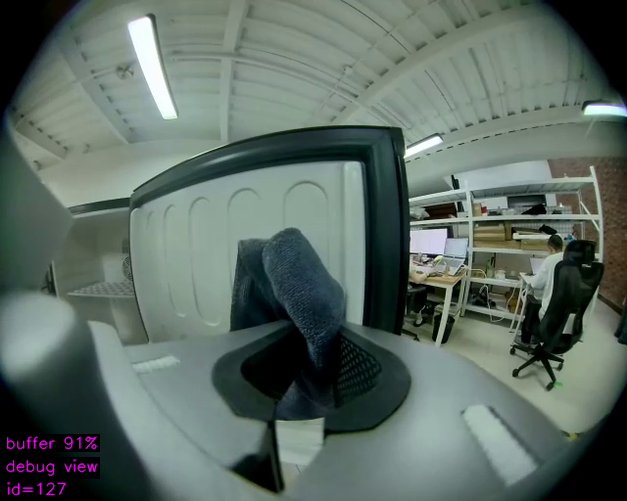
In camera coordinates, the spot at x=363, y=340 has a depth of 2.8 in.
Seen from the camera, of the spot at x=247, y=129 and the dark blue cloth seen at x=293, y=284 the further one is the spot at x=247, y=129.
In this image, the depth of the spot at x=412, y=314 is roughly 74.7 in.
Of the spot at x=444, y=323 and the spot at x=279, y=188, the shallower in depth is the spot at x=279, y=188.
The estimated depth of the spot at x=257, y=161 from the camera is 4.7 in.
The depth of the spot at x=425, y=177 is 103.5 in.
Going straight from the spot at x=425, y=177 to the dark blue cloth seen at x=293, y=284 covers 150.7 in.
